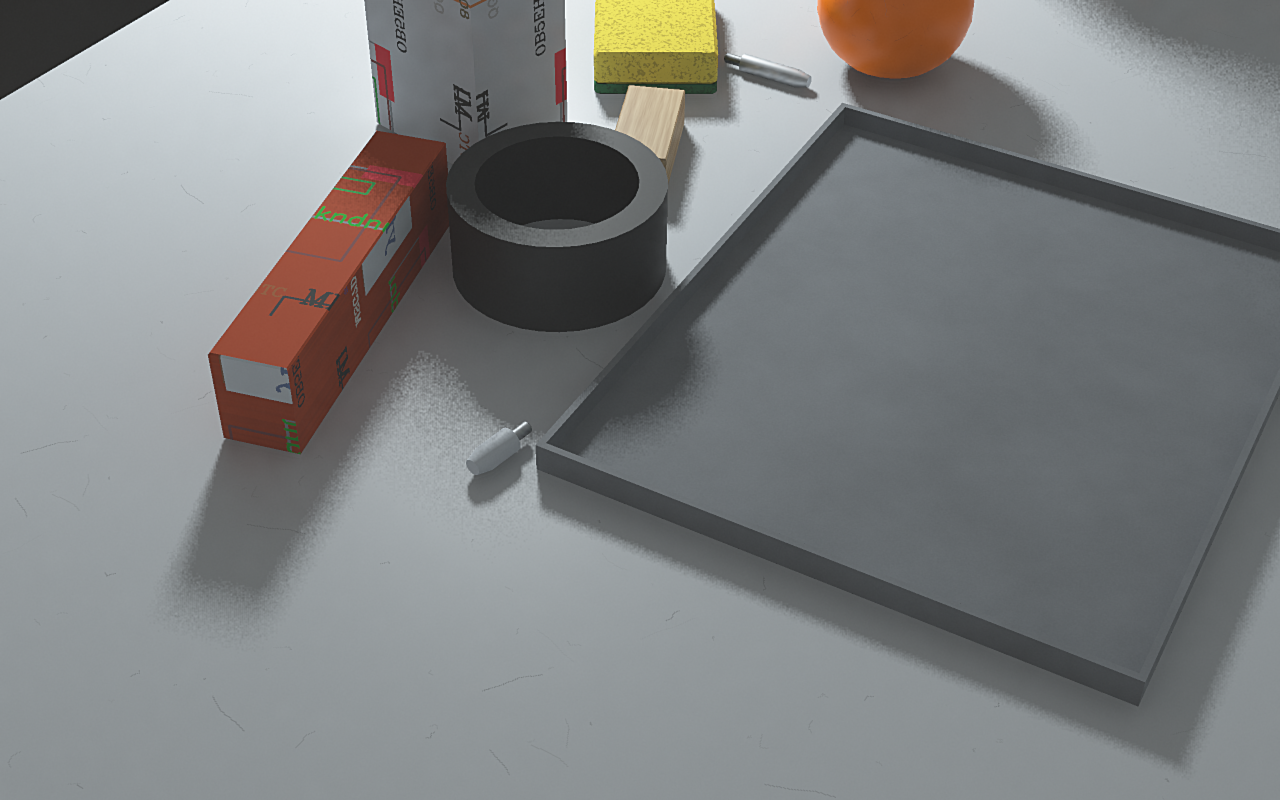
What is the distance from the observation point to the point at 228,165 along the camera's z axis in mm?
939

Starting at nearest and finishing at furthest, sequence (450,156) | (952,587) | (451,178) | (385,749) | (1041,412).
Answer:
(385,749)
(952,587)
(1041,412)
(451,178)
(450,156)

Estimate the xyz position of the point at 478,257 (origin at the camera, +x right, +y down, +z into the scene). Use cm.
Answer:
(-7.3, -6.4, 82.7)

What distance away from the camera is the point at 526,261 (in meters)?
0.81

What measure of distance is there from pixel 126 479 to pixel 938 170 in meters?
0.43

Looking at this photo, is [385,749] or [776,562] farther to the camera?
[776,562]

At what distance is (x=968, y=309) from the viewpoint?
33.35 inches

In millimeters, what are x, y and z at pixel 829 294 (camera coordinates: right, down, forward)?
(88, -49, 855)

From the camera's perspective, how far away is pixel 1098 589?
0.71 meters

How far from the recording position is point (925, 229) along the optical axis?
895 millimetres

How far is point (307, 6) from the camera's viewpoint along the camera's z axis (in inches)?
41.90

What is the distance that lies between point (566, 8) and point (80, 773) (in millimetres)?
571

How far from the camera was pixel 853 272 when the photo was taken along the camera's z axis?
0.87 m

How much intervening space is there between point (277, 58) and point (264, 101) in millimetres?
45

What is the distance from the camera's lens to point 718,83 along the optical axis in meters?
1.00

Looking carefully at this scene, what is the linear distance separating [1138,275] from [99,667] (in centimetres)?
50.0

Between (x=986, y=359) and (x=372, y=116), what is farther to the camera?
(x=372, y=116)
